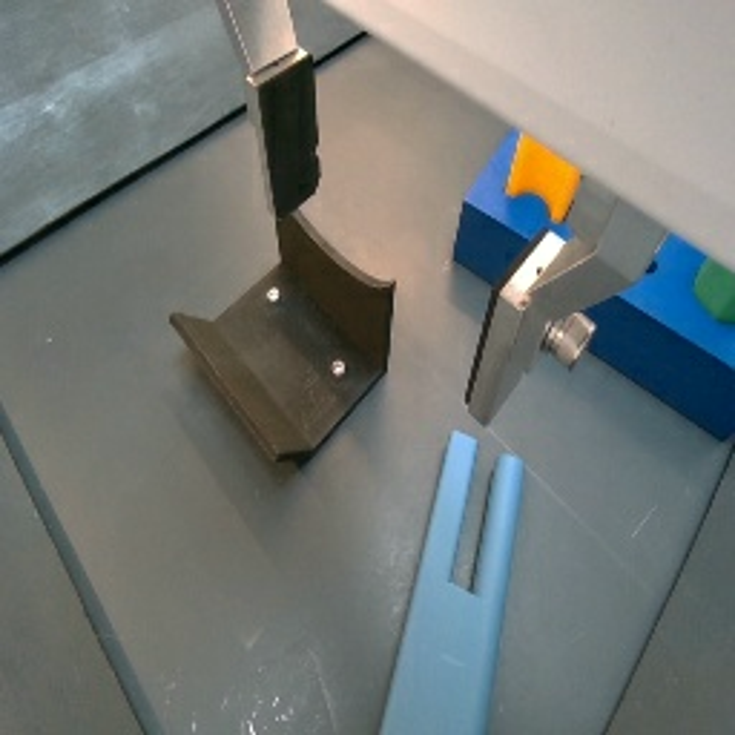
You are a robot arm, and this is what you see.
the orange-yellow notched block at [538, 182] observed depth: 35.4 cm.
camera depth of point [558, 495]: 30.5 cm.
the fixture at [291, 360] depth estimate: 34.1 cm.
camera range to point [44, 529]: 27.8 cm.
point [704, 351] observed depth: 29.9 cm.
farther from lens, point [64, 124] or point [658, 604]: Point [64, 124].
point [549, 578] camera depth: 28.0 cm.
